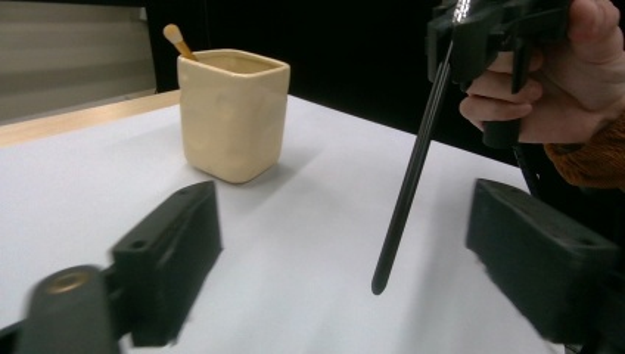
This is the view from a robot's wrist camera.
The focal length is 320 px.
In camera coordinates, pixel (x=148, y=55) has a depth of 61.5in.
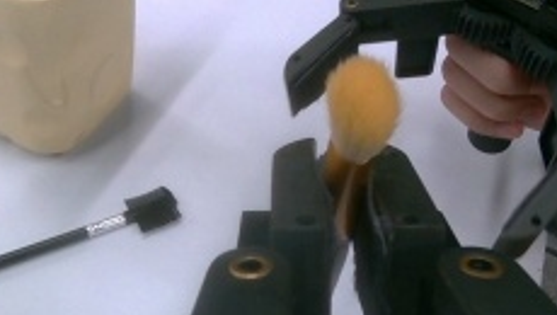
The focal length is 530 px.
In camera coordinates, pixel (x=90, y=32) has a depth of 9.8in.
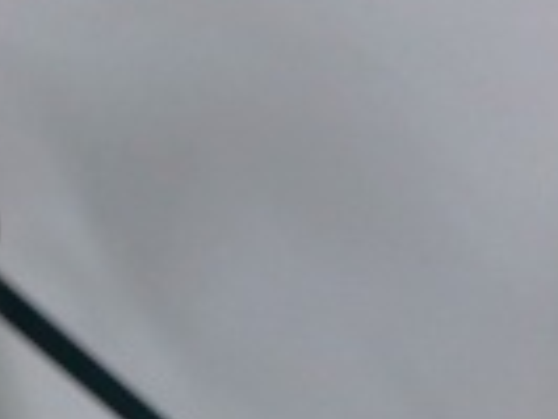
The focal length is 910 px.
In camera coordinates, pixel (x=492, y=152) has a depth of 13.3in.
